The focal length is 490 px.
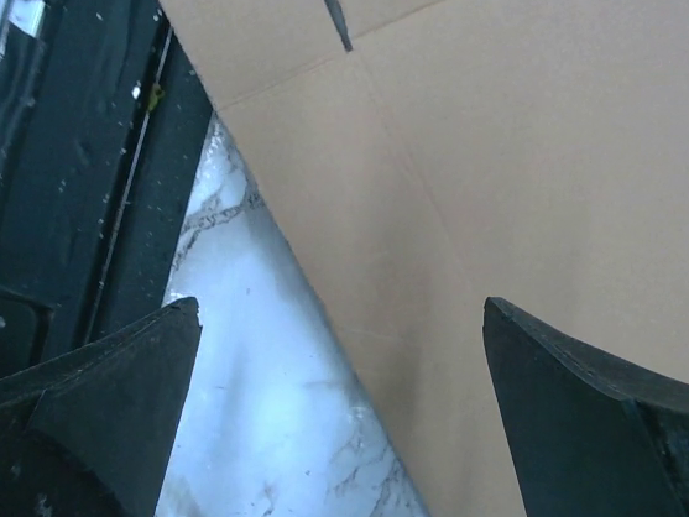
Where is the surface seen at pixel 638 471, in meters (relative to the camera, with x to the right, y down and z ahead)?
(0.040, 0.029, 0.065)

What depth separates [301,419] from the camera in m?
0.208

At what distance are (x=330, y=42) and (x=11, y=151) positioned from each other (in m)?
0.140

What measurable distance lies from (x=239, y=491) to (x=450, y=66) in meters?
0.197

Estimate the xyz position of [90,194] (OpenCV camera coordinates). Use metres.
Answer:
(-0.107, -0.027, 0.205)

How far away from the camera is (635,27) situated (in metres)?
0.210

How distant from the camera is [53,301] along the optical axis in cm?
20.1

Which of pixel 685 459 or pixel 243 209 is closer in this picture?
pixel 685 459

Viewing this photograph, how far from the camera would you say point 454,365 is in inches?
8.12

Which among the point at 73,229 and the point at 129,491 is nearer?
the point at 129,491

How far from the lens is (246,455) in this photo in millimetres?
205

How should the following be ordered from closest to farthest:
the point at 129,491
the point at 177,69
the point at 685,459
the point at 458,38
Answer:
the point at 685,459 → the point at 129,491 → the point at 458,38 → the point at 177,69

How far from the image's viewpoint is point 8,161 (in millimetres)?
202

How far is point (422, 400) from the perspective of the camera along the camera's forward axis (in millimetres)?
207

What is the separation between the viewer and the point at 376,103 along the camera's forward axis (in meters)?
0.193

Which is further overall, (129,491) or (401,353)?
(401,353)

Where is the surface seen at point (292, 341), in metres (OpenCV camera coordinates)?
(-0.022, 0.036, 0.210)

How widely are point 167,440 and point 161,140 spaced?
14.8 centimetres

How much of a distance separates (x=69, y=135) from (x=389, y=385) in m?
0.171

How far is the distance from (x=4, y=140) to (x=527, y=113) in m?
0.221

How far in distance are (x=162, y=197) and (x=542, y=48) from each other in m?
0.181

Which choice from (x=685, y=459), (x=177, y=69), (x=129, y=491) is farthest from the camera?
(x=177, y=69)

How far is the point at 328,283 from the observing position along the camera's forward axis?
19.3 cm
